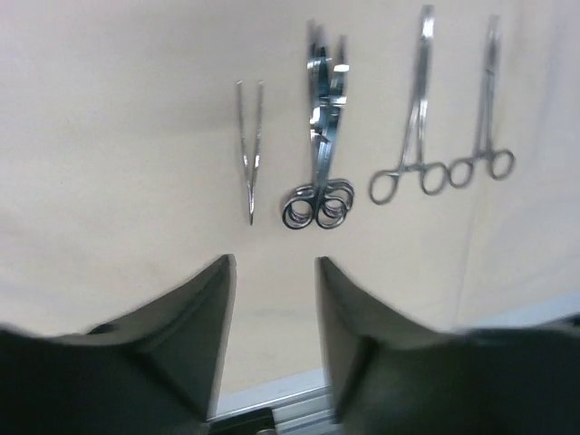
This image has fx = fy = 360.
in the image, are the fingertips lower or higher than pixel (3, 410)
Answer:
higher
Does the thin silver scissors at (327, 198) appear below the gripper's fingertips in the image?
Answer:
no
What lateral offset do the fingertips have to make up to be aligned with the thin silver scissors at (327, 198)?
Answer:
right: 3.3cm
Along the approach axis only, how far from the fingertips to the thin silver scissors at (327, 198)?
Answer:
~10.4cm
